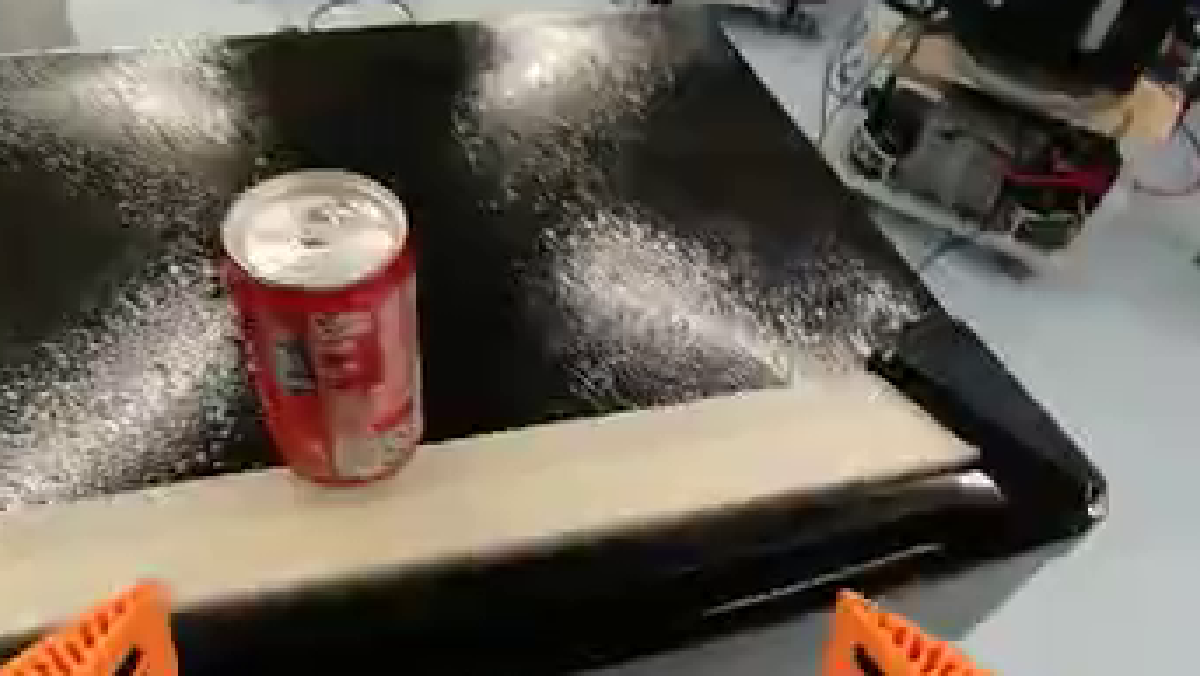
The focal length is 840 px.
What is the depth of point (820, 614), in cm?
32.8
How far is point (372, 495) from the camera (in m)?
0.322
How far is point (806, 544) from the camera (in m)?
0.330
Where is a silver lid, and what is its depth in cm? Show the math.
Location: (320, 229)
Opposite edges: (225, 229), (407, 229)
Size in the image = 407 - 225 = 182 px
Physical size ~ 5.5 cm
Depth = focal length * physical size / size in the image = 840 * 5.5 / 182 = 25.4 cm
